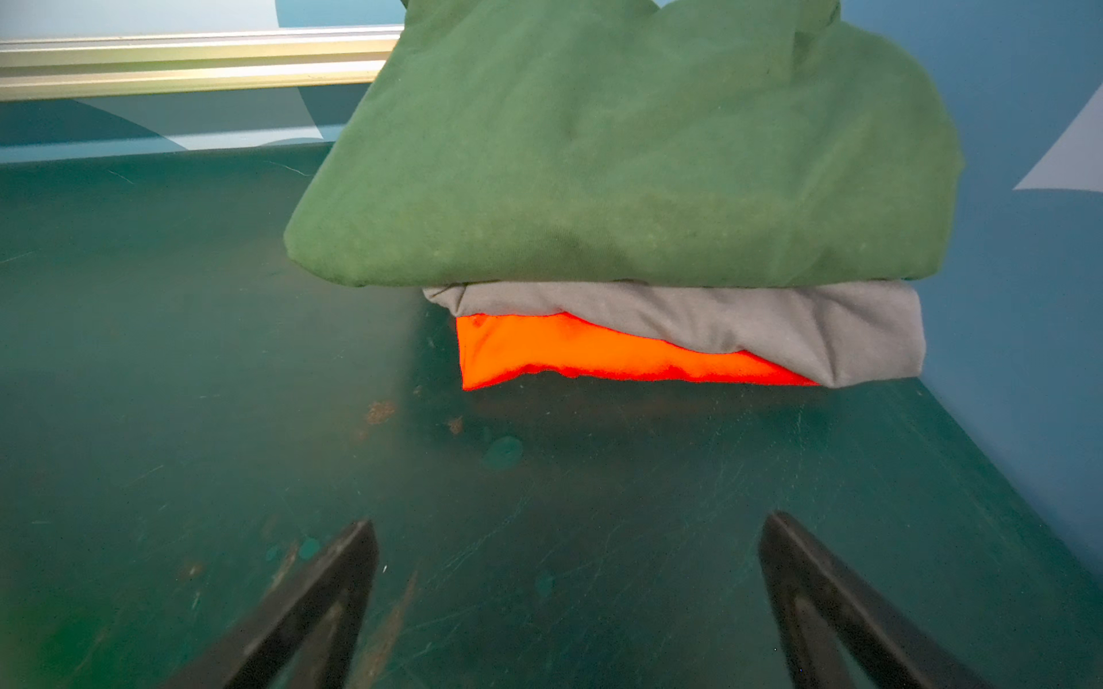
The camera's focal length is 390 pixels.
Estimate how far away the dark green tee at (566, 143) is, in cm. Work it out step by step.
Actual size ≈ 26.2 cm
Opposite edges: (336, 143), (957, 143)
Apparent size = 957 - 336 = 621 px
Distance = focal length × actual size / apparent size = 390 × 26.2 / 621 = 16.5 cm
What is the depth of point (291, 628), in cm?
6.8
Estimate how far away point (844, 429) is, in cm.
20.6
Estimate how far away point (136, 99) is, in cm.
31.1
